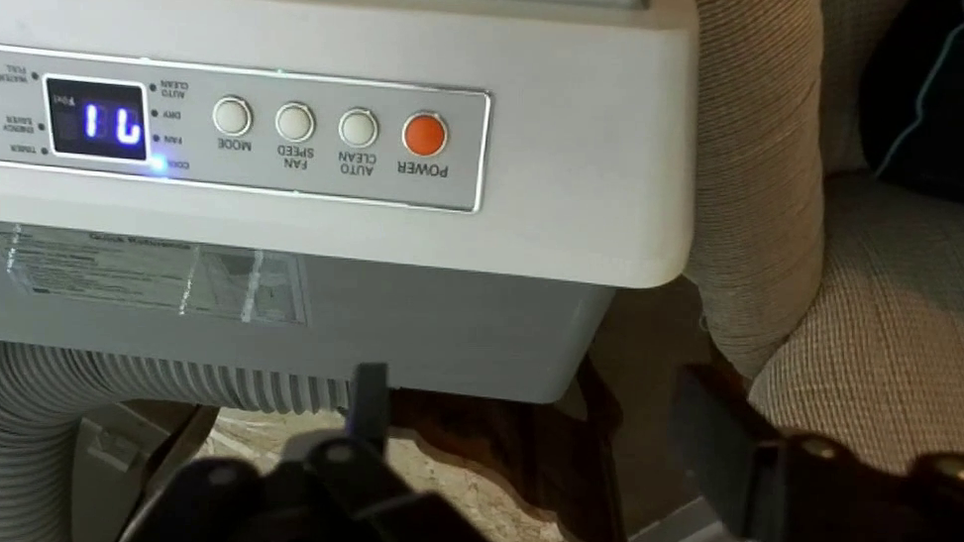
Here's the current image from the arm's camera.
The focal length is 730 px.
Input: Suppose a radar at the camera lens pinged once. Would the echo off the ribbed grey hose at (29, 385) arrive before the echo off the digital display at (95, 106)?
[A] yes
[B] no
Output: B
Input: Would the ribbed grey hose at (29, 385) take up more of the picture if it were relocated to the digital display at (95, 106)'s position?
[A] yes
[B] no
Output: A
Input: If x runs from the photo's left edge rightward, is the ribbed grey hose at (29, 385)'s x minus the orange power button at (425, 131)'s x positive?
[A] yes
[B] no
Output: B
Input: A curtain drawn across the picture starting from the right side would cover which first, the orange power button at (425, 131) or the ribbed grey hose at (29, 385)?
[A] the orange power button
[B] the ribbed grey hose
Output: A
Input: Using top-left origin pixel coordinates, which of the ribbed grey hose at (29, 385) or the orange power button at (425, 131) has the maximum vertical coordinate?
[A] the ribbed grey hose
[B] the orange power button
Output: A
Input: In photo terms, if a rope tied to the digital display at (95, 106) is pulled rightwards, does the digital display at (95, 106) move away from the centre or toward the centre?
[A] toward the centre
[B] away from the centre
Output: A
